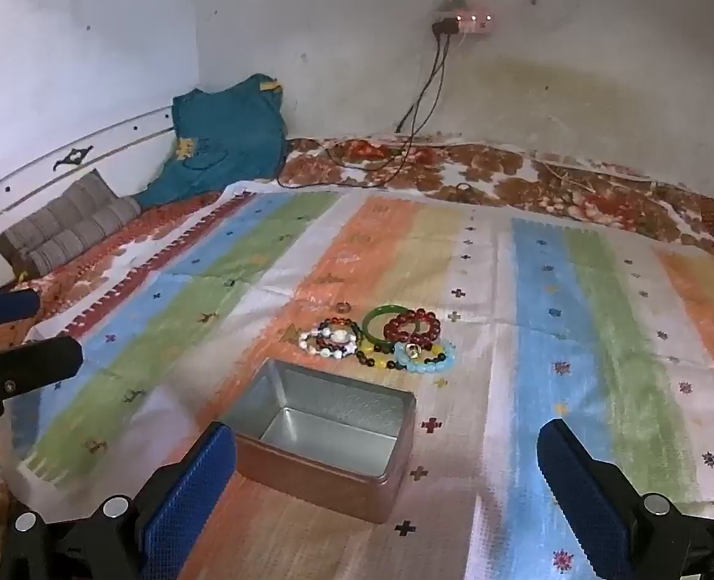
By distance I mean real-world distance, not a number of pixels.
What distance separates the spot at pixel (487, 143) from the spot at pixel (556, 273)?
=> ~599 millimeters
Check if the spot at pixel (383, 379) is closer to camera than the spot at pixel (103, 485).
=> No
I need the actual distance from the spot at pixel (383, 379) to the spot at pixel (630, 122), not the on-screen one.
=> roughly 1025 millimeters
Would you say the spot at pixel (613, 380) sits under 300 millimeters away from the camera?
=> No
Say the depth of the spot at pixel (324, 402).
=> 348 millimeters or so.
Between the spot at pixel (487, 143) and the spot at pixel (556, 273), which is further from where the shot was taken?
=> The spot at pixel (487, 143) lies farther out.
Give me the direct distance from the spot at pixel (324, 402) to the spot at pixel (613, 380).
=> Around 336 millimeters, point to point.
